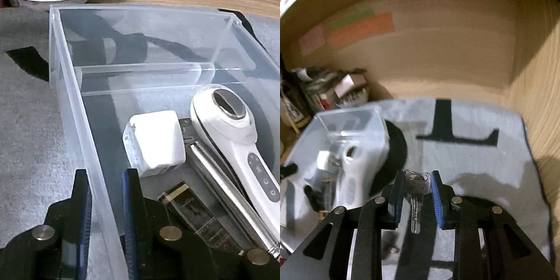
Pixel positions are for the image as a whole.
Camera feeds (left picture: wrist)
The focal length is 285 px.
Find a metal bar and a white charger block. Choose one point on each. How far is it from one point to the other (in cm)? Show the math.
Metal bar: at (228, 201), depth ~ 17.2 cm
White charger block: at (156, 143), depth ~ 17.1 cm
Gap in the image plane ~ 6.6 cm
Depth gap = 17.2 - 17.1 = 0.1 cm
Total distance = sqrt(gap in the image plane**2 + depth gap**2) = sqrt(6.6**2 + 0.1**2) = 6.6 cm
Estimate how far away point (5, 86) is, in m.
0.228
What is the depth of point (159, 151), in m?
0.169
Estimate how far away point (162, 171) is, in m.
0.180
